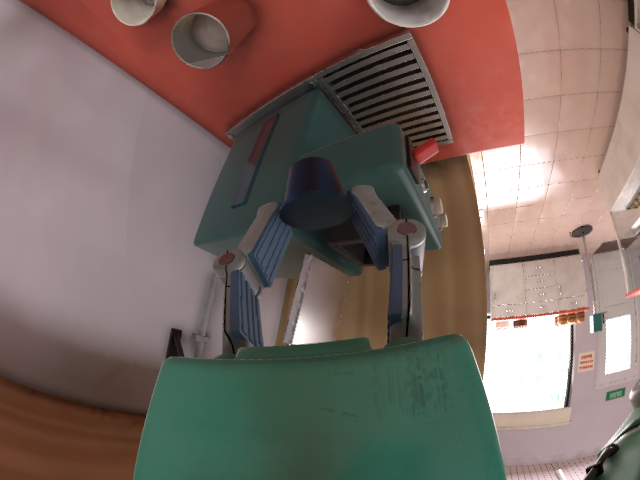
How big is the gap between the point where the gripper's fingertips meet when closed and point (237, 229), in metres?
0.18

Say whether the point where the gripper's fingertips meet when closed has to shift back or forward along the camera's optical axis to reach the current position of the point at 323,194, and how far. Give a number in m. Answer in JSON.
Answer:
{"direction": "back", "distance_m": 0.020}

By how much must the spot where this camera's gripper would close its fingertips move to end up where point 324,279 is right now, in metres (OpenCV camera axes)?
(0.006, 0.054, 0.148)

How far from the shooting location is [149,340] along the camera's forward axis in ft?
1.07

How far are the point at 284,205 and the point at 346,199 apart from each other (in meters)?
0.03

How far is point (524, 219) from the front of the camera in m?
1.90

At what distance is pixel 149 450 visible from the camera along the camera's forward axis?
28 mm

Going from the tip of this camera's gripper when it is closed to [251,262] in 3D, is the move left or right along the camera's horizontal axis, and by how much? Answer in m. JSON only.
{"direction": "left", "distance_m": 0.029}

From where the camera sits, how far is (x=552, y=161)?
3.835 feet

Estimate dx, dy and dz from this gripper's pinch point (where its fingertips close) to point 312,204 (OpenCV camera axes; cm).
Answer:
(-0.3, -0.7, -1.2)

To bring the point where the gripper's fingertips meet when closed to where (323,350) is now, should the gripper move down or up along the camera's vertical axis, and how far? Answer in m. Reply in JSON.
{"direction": "down", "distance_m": 0.033}

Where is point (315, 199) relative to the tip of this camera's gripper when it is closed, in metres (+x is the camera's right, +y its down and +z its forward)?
(-0.001, -0.009, -0.016)

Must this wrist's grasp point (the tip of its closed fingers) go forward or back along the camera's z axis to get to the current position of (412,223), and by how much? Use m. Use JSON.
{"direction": "back", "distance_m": 0.037}

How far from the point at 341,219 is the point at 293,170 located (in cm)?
3.7

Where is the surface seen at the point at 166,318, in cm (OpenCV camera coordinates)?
(-27.2, 13.9, 36.2)

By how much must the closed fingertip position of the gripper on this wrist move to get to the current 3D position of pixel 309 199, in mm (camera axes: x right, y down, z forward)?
(-4, -9, -17)

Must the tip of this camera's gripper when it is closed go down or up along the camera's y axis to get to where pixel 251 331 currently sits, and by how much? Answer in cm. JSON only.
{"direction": "down", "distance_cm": 4.1}

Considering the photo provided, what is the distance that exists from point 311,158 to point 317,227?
0.128ft

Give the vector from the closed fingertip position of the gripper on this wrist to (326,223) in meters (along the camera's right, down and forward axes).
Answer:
(0.004, 0.000, 0.008)

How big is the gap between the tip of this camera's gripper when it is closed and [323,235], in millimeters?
163
